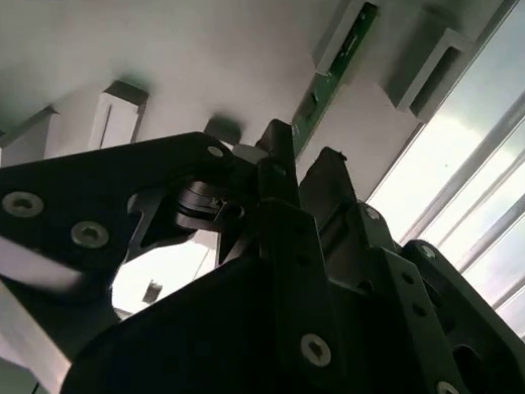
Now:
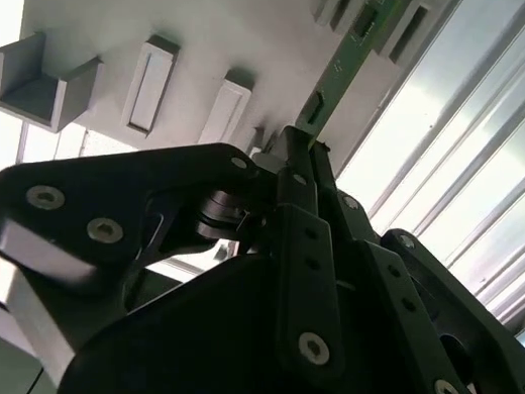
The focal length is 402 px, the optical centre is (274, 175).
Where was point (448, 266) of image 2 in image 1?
hidden
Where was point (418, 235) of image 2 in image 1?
hidden
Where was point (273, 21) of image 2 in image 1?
[261, 63]
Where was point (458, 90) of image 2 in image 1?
[489, 138]
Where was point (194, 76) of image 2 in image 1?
[167, 127]
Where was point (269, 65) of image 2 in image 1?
[258, 114]
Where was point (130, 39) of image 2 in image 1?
[88, 86]
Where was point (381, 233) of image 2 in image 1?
hidden
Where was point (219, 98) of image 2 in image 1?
hidden
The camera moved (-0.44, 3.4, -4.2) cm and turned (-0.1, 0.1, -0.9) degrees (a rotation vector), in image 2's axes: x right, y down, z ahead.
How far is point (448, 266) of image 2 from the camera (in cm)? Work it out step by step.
In image 1: hidden, so can't triangulate
Depth ~ 31.1 cm
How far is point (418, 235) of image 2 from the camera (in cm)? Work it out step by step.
In image 1: hidden, so can't triangulate
Depth ~ 29.7 cm
